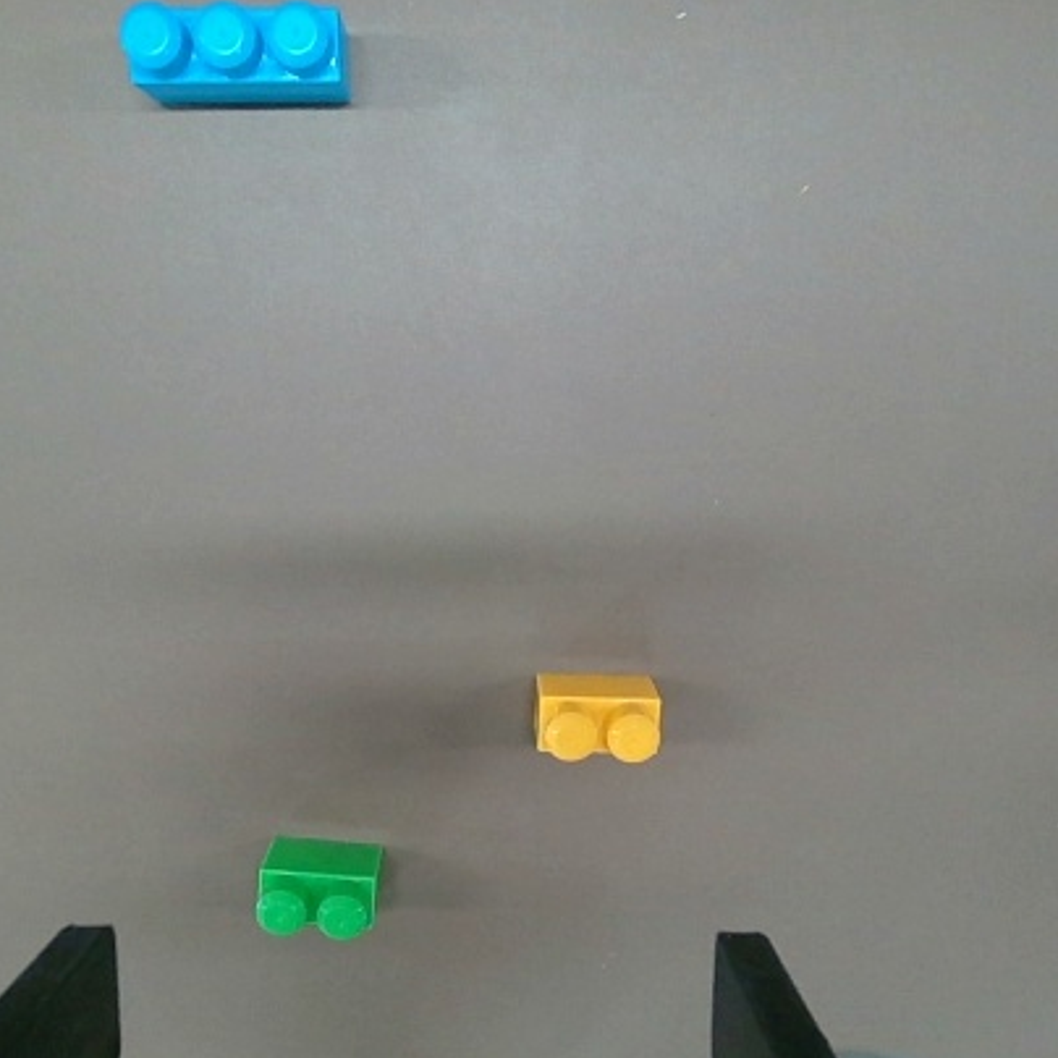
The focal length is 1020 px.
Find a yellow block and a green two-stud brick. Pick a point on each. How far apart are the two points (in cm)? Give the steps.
Yellow block: pixel (601, 713), depth: about 52.0 cm
Green two-stud brick: pixel (323, 889), depth: about 54.1 cm
Difference across the image: about 17.5 cm
Depth difference = 54.1 - 52.0 = 2.1 cm
Distance = sqrt(difference across the image^2 + depth difference^2) = sqrt(17.5^2 + 2.1^2) = 17.6 cm
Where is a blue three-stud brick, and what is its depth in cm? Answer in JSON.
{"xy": [237, 51], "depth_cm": 44.4}
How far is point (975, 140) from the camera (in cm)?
49.4
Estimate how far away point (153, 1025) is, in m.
0.606
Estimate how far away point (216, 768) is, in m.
0.568
